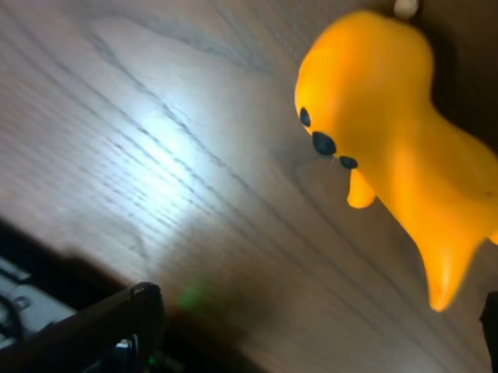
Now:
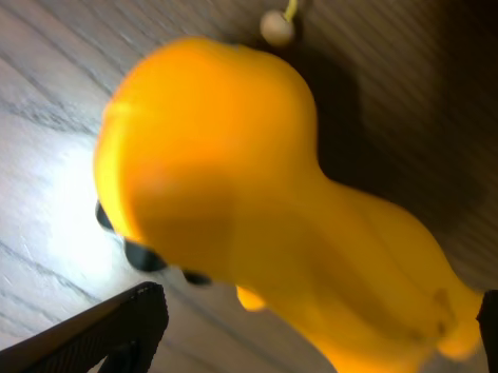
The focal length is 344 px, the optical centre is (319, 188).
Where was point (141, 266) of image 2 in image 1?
[323, 150]
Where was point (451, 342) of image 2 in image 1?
out of view
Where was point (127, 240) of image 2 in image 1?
[314, 133]
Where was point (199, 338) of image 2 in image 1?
[313, 227]
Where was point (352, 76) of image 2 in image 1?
[454, 44]
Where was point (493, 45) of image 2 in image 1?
out of view
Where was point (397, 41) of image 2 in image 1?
[492, 20]
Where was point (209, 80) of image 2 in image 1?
[375, 41]
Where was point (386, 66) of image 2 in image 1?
[481, 39]
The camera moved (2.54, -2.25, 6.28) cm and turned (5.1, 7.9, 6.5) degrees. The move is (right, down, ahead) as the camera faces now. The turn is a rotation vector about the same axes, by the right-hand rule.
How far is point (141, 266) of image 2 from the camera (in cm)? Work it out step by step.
Same point in image 1: (323, 150)
Lens distortion: small
With the camera's turn undone = (323, 150) rotated by (-5.1, -7.9, -6.5) degrees = (273, 183)
Disparity in x = 273 - 141 = 132 px
Pixels from centre = 273 - 319 = -46 px
Depth = (focal length * move right - pixels from centre * move ahead) / disparity = (344 * 2.54 - (-46) * 6.28) / 132 = (873.76 - (-288.88)) / 132 = 1162.64 / 132 = 8.8 cm
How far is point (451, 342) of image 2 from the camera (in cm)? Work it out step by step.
Same point in image 1: out of view, so can't triangulate
Depth: about 11.2 cm
